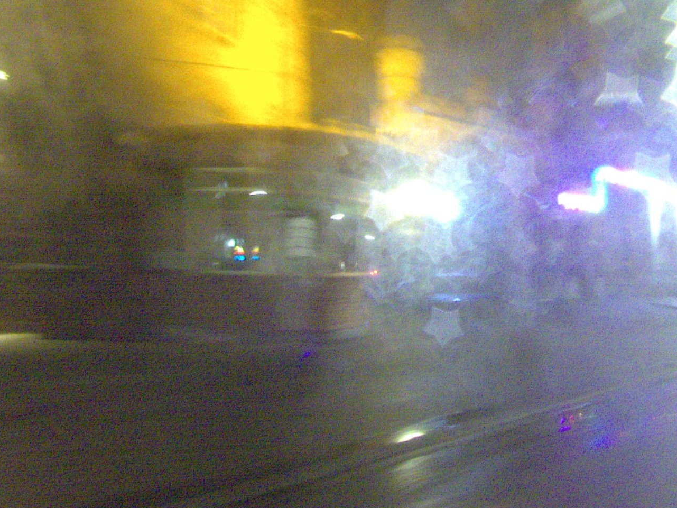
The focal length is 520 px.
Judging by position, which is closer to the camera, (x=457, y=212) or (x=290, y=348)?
(x=290, y=348)

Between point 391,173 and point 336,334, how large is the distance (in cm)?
305

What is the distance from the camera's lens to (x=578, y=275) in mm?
20470

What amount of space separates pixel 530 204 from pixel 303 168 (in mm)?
11735

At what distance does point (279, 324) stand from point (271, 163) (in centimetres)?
254

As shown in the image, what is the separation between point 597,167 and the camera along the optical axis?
20158 mm

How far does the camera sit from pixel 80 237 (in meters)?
8.72

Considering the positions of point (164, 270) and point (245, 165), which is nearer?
point (245, 165)

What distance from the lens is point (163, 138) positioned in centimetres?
801

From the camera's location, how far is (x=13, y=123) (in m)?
8.96

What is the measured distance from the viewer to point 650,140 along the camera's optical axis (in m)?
21.3

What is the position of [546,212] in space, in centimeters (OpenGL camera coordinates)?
(736, 140, -1808)

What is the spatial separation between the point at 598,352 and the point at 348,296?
4.57m

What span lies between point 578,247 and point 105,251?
704 inches

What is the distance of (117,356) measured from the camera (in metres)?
7.62

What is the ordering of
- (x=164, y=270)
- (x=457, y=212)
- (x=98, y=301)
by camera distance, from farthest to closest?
(x=457, y=212) → (x=164, y=270) → (x=98, y=301)

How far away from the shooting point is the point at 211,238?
10.6 meters

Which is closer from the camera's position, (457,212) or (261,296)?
(261,296)

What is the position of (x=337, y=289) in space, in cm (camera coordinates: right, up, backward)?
(-1, -59, -895)

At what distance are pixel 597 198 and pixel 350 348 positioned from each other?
15487 mm

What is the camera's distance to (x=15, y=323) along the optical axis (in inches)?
350

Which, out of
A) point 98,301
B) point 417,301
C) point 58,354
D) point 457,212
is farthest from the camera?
point 457,212

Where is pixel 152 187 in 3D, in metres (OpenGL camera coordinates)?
(-3.29, 1.13, -9.62)
